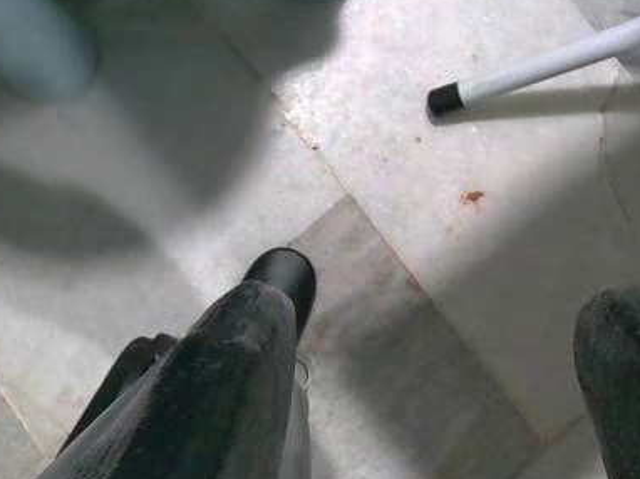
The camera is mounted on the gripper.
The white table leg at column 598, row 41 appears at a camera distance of 54.9 centimetres.
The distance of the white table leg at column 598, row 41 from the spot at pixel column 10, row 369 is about 59.9 centimetres.
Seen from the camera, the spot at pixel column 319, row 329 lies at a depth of 64.1 centimetres.
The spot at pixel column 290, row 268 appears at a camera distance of 62.0 centimetres.
